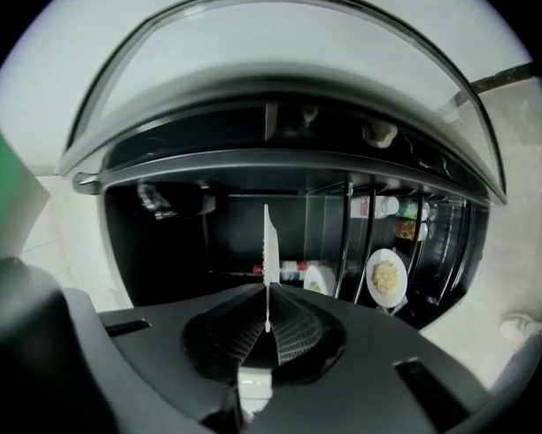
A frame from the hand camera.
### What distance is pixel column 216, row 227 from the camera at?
42.7 cm

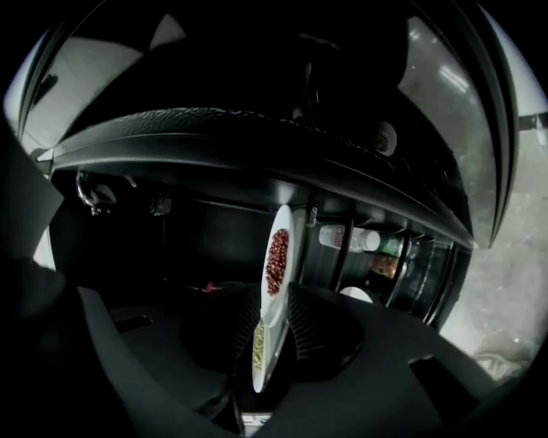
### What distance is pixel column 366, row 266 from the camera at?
39.1 cm

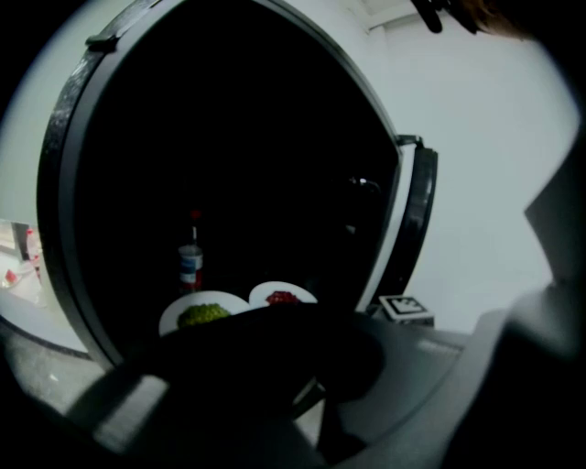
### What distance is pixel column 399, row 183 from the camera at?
20.4 cm

